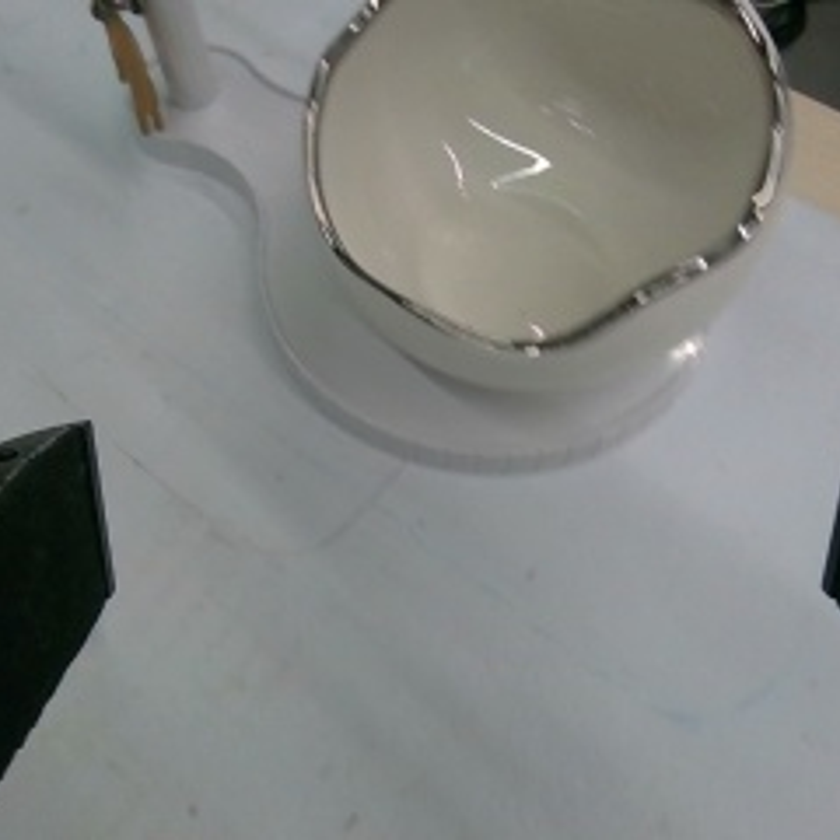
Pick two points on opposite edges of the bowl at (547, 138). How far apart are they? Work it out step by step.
Actual size ~ 11.8 cm
Edge pixels: (313, 196), (775, 196)
Size in pixels = 775 - 313 = 462 px
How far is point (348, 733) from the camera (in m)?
0.219
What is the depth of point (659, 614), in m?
0.232
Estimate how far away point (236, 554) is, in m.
0.242
